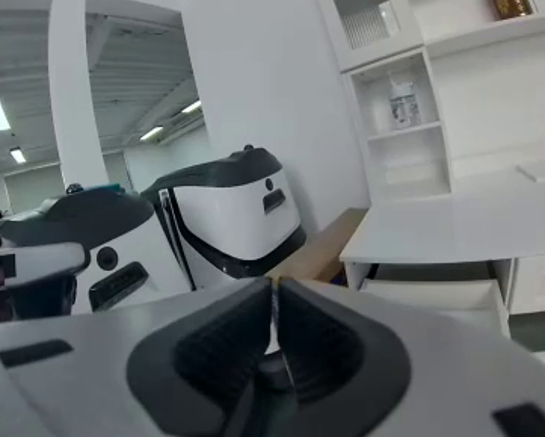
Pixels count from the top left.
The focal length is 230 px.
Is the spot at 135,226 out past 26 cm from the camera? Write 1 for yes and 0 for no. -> 1
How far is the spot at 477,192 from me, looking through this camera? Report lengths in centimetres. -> 60.6
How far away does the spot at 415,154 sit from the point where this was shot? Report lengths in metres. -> 0.860
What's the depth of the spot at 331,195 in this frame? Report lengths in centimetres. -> 117.1
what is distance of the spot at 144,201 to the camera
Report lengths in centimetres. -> 63.4
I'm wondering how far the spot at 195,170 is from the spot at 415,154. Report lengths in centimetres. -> 92.7
